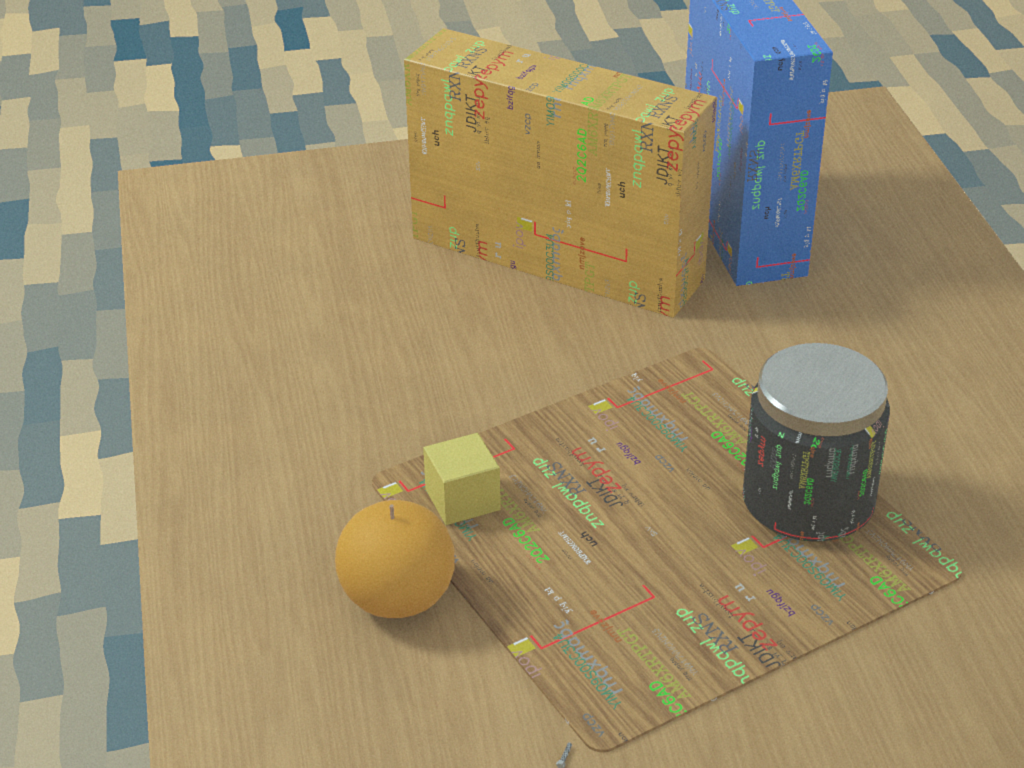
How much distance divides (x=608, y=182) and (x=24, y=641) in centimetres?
117.0

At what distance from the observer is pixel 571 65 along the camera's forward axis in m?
1.37

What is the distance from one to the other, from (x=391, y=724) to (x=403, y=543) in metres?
0.11

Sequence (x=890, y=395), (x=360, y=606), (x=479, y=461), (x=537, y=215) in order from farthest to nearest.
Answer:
(x=537, y=215) > (x=890, y=395) > (x=479, y=461) > (x=360, y=606)

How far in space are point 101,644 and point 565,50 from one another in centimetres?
163.4

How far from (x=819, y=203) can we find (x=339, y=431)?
0.48 m

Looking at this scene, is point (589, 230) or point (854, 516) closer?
point (854, 516)

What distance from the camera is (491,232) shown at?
4.703 feet

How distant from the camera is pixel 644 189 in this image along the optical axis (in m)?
1.33

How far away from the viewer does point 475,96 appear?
136.4cm

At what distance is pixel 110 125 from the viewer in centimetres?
316.9

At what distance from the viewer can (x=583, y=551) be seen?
1.18 m

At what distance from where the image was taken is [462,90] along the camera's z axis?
136.7 cm

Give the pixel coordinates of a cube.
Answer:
(462, 478)

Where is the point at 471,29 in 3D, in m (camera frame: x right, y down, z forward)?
(-0.078, -0.681, 3.444)

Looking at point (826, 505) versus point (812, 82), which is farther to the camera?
point (812, 82)

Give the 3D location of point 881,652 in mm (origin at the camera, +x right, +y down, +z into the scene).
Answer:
(229, 166, 1112)

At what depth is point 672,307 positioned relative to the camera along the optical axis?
54.48 inches
